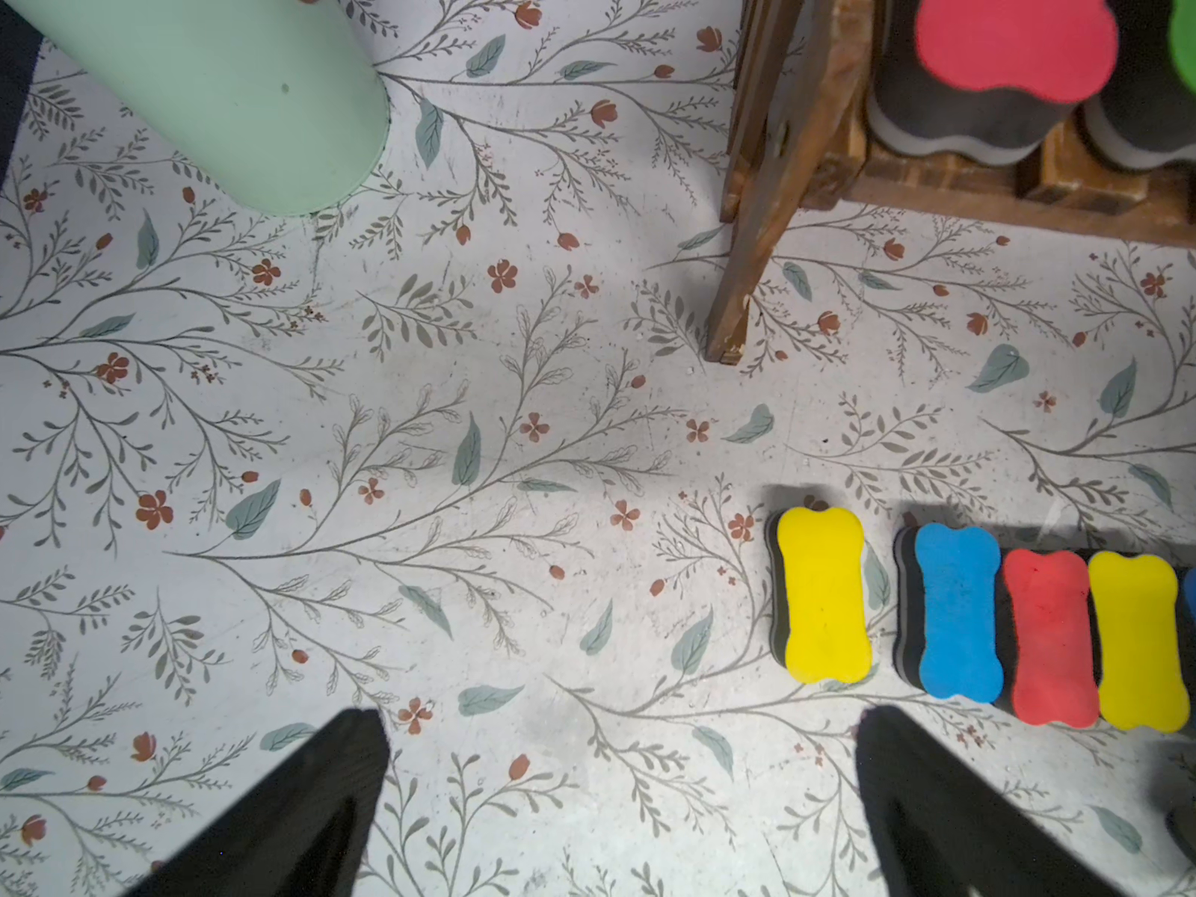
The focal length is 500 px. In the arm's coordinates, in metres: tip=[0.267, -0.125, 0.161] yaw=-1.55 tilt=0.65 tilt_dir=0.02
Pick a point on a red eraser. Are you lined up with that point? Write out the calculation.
Red eraser: at (1039, 48)
Going straight down, the gripper lands at: (612, 619)
Offset right in the picture ≈ 0.079 m
Offset up in the picture ≈ 0.118 m
Picture right, in the arm's axes = (cos(yaw), sin(yaw)) = (cos(-1.55), sin(-1.55)) = (0.021, -1.000)
Picture up, in the arm's axes = (-sin(yaw), cos(yaw)) = (1.000, 0.021)
Move = offset right × picture right + offset up × picture up = 0.079 × (0.021, -1.000) + 0.118 × (1.000, 0.021) = (0.120, -0.077) m
Goal = tip + move = (0.267, -0.125) + (0.120, -0.077) = (0.387, -0.202) m
Distance to move = √(0.120² + (-0.077)²) = 0.143 m
Lined up (within 0.02 m)? 0.143 ≥ 0.02, so no
